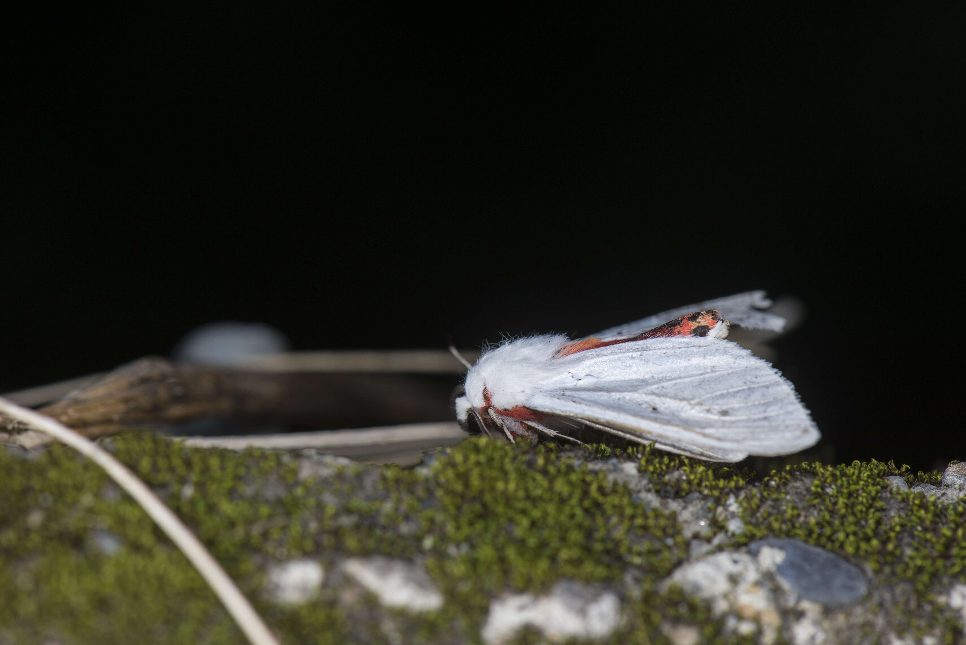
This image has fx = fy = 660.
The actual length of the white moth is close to 2.4 cm.
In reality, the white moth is 0.9 cm wide.
